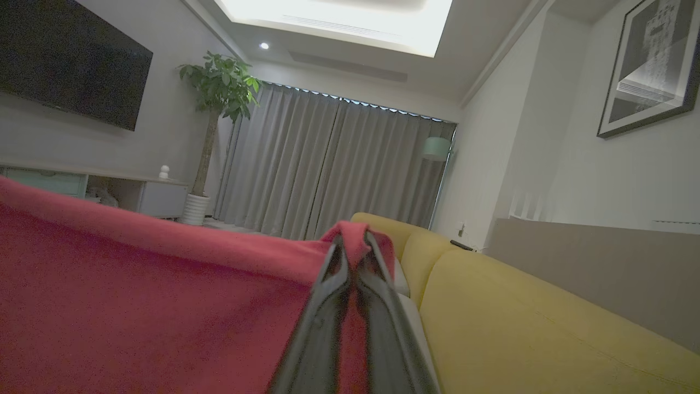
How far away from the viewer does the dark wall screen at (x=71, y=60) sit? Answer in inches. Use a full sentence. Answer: Looking through the camera, the dark wall screen at (x=71, y=60) is about 66.9 inches away.
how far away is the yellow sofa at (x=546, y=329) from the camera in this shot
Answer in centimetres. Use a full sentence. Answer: The yellow sofa at (x=546, y=329) lies at roughly 49.1 centimetres from the camera.
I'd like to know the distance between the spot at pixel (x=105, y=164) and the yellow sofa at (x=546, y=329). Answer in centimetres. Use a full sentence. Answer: The distance from the spot at pixel (x=105, y=164) to the yellow sofa at (x=546, y=329) is 305.7 centimetres.
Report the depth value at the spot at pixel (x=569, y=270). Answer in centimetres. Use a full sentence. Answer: Measured from the camera, the spot at pixel (x=569, y=270) is 87.5 centimetres away.
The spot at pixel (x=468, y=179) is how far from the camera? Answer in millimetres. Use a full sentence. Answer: Relative to the camera, the spot at pixel (x=468, y=179) sits at a depth of 2281 millimetres.
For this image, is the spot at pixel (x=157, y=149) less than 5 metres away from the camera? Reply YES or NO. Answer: YES
